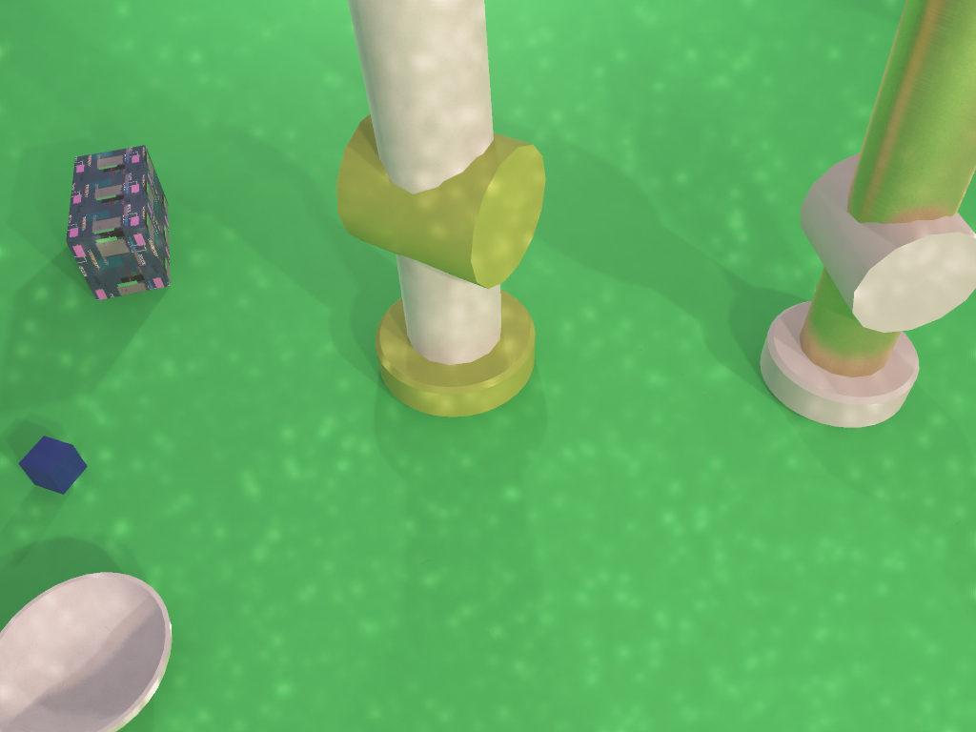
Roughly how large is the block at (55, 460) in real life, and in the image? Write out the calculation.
True span ≈ 3.9 cm
Edges: (35, 484), (71, 444)
Span in the image = √((71 − 35)² + (484 − 444)²) = 54 px
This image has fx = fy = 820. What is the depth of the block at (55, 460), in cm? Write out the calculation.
Depth = focal length × true span ÷ span in the image = 820 × 3.9 ÷ 54 = 59.2 cm
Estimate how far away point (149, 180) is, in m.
0.77
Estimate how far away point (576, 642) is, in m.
0.52
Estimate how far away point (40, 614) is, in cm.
51.3
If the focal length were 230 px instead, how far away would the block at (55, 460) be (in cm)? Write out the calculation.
Depth = focal length × true span ÷ span in the image = 230 × 3.9 ÷ 54 = 16.6 cm
